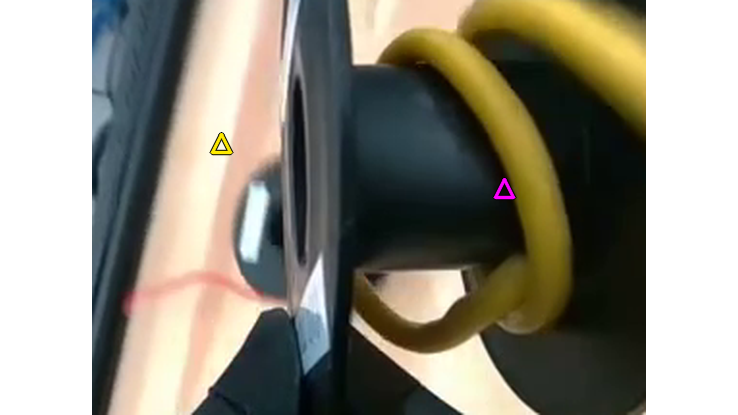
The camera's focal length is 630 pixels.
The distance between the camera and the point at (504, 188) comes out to nine centimetres.
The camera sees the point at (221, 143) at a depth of thirty-five centimetres.
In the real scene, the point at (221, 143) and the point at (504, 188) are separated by twenty-seven centimetres, point to point.
